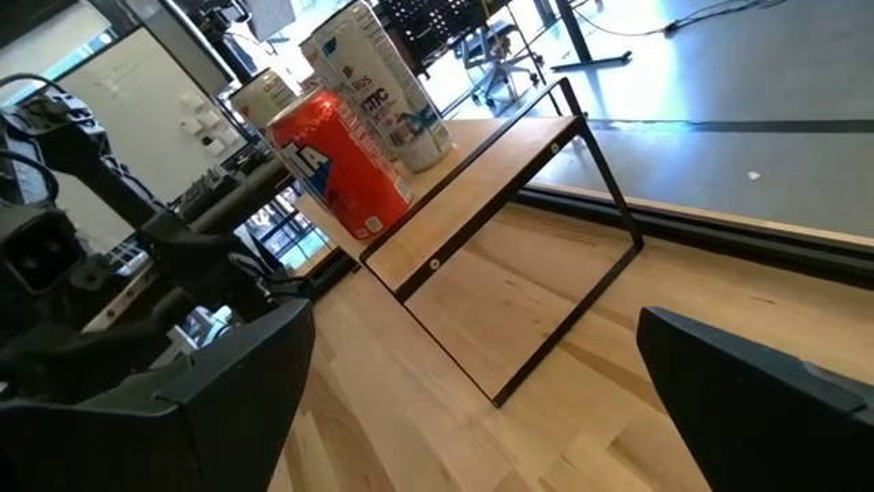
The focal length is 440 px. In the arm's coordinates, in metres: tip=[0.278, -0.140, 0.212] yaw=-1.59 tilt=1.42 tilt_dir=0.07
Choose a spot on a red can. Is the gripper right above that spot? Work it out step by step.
Red can: pixel (320, 137)
Going straight down, the gripper lands: below the picture
Offset right in the picture ≈ -0.102 m
Offset up in the picture ≈ 0.237 m
Picture right, in the arm's axes = (cos(yaw), sin(yaw)) = (cos(-1.59), sin(-1.59)) = (-0.019, -1.000)
Picture up, in the arm's axes = (-sin(yaw), cos(yaw)) = (1.000, -0.019)
Move = offset right · picture right + offset up · picture up = -0.102 · (-0.019, -1.000) + 0.237 · (1.000, -0.019) = (0.239, 0.097) m
New position = tip + move = (0.278, -0.140) + (0.239, 0.097) = (0.517, -0.043) m
Distance to move = √(0.239² + 0.097²) = 0.258 m
Lined up (within 0.02 m)? 0.258 ≥ 0.02, so no
